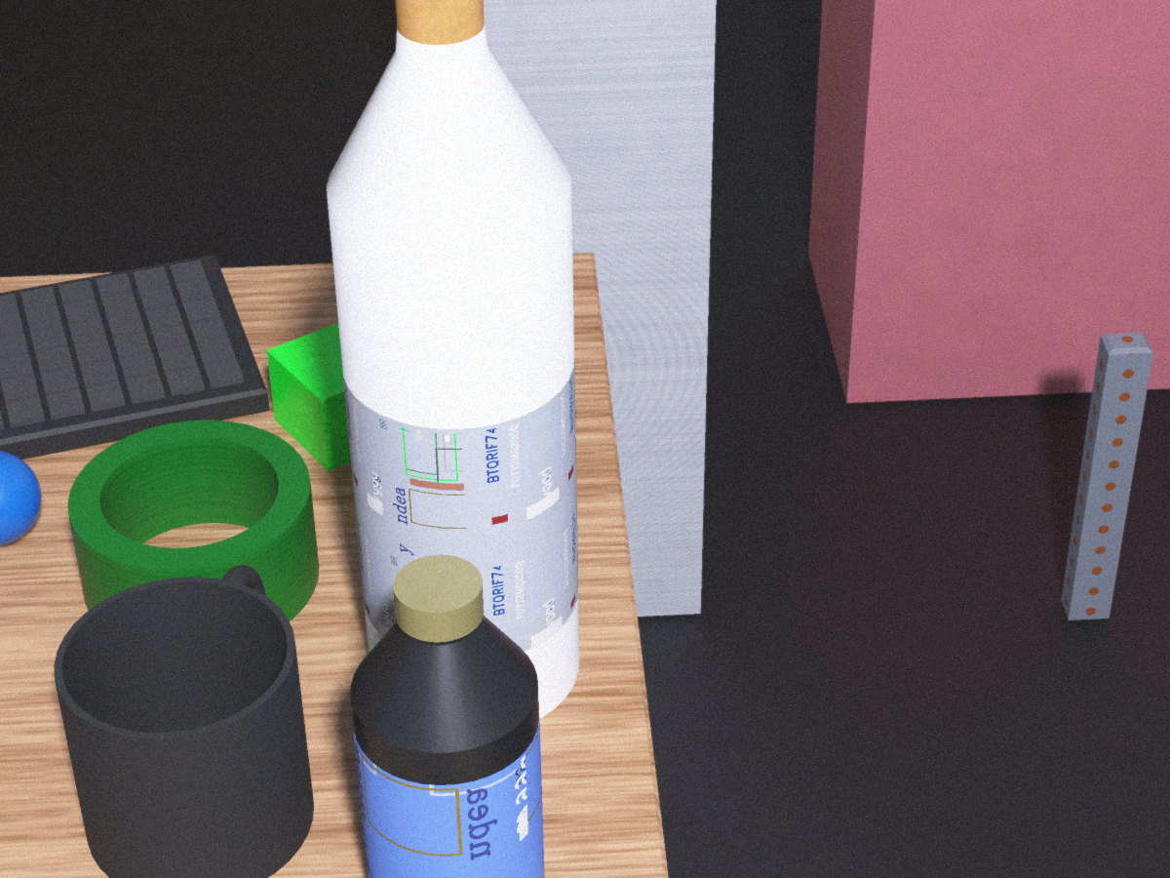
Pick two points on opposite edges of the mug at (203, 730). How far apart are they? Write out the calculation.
Physical size ≈ 8.5 cm
Endpoints: (70, 755), (302, 712)
Size in pixels = √((302 - 70)² + (755 - 712)²) = 236 px
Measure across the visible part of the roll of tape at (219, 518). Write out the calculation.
Physical size ≈ 10.4 cm
Endpoints: (68, 510), (314, 523)
Size in pixels = √((314 - 68)² + (523 - 510)²) = 246 px
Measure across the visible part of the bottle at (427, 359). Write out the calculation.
Physical size ≈ 8.5 cm
Endpoints: (342, 361), (573, 357)
Size in pixels = √((573 - 342)² + (361 - 357)²) = 231 px
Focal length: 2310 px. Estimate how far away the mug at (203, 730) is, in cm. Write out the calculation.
Depth = focal length · physical size / size in pixels = 2310 · 8.5 / 236 = 83.2 cm
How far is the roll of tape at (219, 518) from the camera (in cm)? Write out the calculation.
Depth = focal length · physical size / size in pixels = 2310 · 10.4 / 246 = 97.7 cm
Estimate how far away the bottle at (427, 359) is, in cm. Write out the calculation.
Depth = focal length · physical size / size in pixels = 2310 · 8.5 / 231 = 85.0 cm
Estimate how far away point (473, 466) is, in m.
0.854
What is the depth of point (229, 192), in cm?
301.3
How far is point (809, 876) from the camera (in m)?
2.055
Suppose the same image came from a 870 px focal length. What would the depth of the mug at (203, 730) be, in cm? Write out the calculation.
Depth = focal length · physical size / size in pixels = 870 · 8.5 / 236 = 31.3 cm
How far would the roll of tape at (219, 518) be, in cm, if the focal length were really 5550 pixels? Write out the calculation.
Depth = focal length · physical size / size in pixels = 5550 · 10.4 / 246 = 234.6 cm
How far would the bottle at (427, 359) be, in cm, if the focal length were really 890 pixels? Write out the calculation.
Depth = focal length · physical size / size in pixels = 890 · 8.5 / 231 = 32.7 cm
